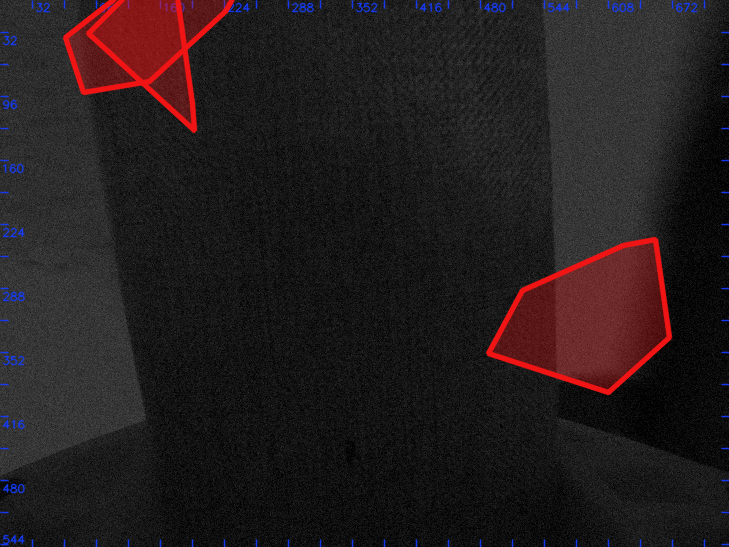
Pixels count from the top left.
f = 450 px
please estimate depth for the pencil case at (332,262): 5.8 cm
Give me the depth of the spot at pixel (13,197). 13.1 cm
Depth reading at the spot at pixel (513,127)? 5.9 cm
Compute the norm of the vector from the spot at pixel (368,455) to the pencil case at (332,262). 2.7 cm
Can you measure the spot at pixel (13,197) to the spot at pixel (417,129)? 13.5 cm
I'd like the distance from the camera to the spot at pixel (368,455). 6.1 cm
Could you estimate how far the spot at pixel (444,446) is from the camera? 6.1 cm
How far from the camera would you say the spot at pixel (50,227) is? 13.5 cm
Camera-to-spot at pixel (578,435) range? 7.8 cm
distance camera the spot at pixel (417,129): 5.7 cm
